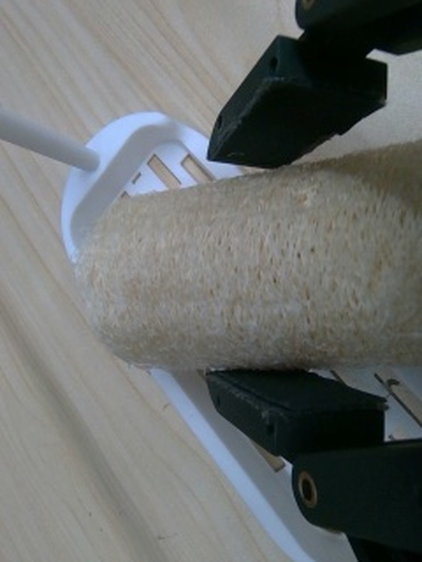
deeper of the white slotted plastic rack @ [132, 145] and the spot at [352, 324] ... The white slotted plastic rack @ [132, 145]
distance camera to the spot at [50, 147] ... 5 in
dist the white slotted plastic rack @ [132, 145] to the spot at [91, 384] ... 4 in
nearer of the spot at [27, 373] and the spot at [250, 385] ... The spot at [250, 385]
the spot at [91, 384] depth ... 6 in
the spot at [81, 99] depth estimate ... 6 in
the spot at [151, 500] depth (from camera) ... 6 in
